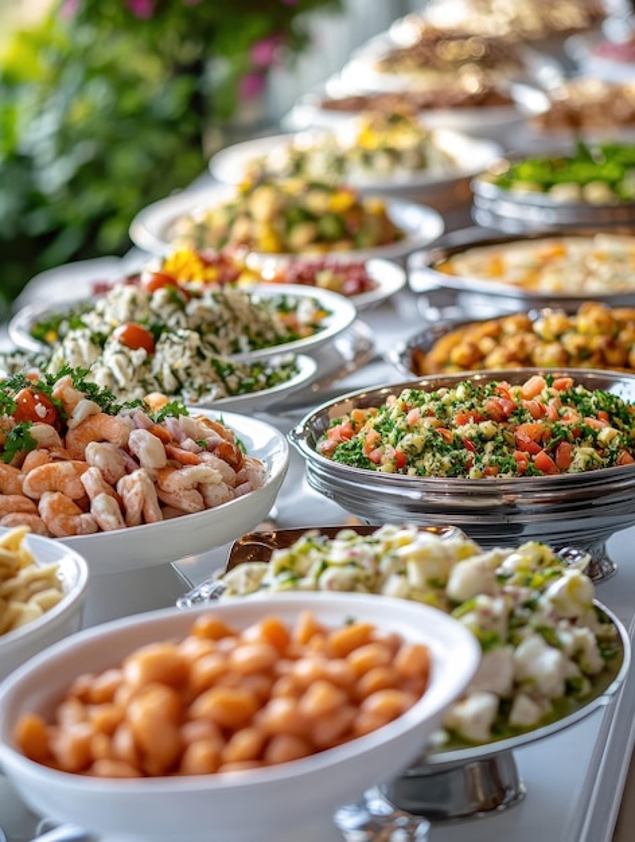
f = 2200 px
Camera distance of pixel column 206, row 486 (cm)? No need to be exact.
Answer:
Looks like 158 centimetres.
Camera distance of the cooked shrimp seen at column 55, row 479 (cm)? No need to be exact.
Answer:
Looks like 155 centimetres.
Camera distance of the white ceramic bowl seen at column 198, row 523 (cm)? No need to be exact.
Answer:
Looks like 155 centimetres.
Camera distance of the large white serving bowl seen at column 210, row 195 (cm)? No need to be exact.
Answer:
Looks like 299 centimetres.
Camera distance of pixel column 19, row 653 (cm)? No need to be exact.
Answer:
Looks like 136 centimetres.
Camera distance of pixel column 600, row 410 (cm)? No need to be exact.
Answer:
Looks like 175 centimetres.
